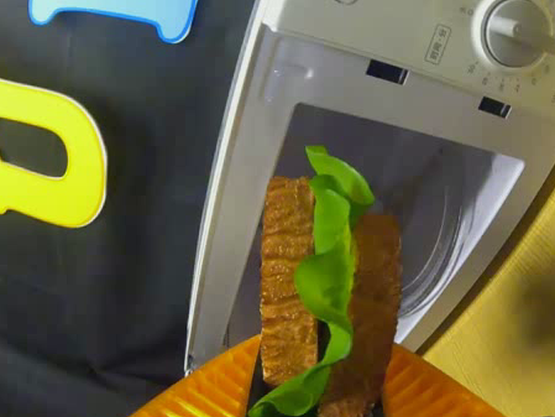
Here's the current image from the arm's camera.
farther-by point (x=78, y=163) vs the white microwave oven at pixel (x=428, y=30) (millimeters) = 464
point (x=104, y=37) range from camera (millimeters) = 510
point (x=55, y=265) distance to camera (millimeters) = 723
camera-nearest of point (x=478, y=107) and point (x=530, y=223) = point (x=478, y=107)
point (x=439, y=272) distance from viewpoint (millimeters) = 334
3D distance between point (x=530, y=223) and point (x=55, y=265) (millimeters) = 817
